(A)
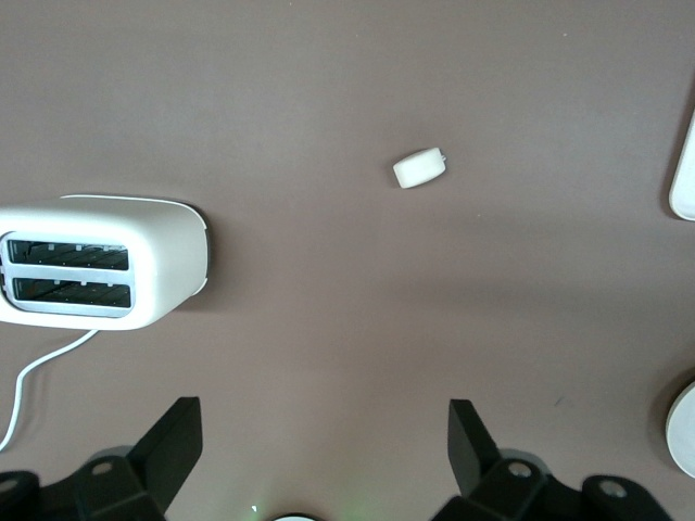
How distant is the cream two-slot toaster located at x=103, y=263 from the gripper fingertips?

0.410m

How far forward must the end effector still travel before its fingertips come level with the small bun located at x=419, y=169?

0.385m

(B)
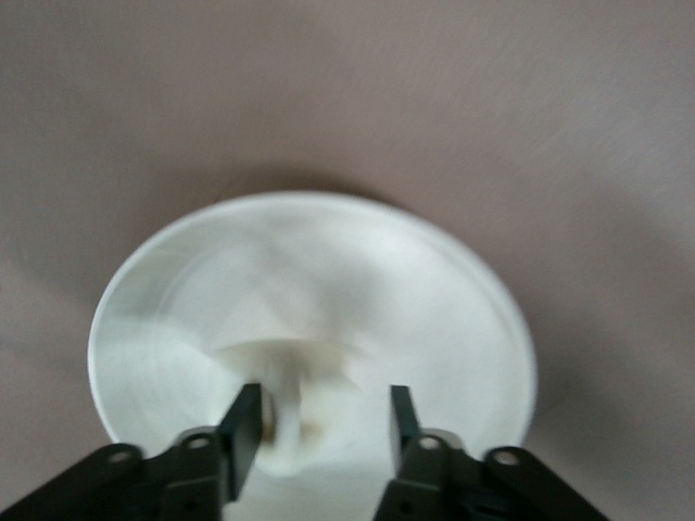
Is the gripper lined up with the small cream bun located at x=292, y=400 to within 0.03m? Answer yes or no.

Yes

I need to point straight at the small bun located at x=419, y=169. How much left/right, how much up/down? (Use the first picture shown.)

0.097m to the right, 0.150m up

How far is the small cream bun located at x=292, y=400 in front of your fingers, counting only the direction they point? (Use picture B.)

0.021m

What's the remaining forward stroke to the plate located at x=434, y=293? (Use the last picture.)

0.026m

